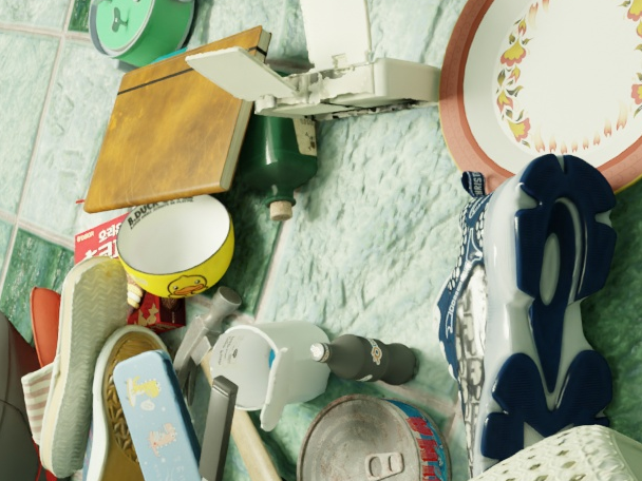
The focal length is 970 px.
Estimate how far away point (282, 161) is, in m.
0.879
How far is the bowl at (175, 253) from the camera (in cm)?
97.7
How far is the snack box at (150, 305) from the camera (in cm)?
107.9
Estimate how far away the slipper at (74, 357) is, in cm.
102.8
